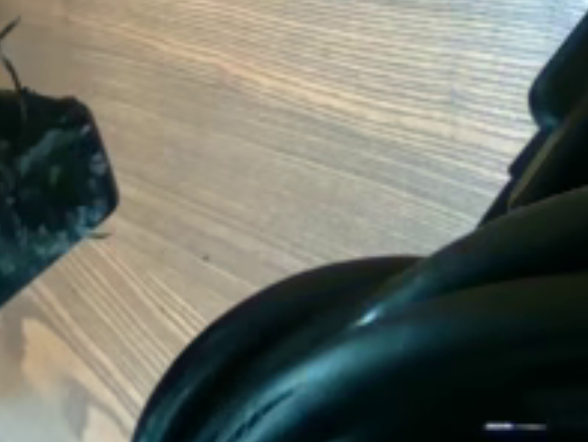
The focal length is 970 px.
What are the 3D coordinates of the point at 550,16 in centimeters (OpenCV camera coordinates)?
(8.1, -6.4, 30.8)

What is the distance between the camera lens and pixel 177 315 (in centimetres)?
52.4

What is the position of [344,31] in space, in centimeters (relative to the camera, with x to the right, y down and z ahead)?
(2.0, -7.7, 39.4)

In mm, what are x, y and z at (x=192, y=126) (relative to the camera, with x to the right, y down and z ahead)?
(-53, -49, 500)

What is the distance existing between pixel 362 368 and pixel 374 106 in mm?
306

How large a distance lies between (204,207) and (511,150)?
20.9 cm

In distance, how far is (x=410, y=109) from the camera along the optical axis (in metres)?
0.364

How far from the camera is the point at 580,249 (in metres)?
0.085

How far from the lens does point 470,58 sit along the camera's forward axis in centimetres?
33.8

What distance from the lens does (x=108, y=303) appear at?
600mm

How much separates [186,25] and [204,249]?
0.117 m

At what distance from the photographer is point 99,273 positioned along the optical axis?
611 mm

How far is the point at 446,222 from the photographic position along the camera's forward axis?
352mm

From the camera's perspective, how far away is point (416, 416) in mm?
82

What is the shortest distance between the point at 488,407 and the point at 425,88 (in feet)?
0.930

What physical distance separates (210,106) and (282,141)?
0.066 meters

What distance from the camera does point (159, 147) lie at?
0.530 meters
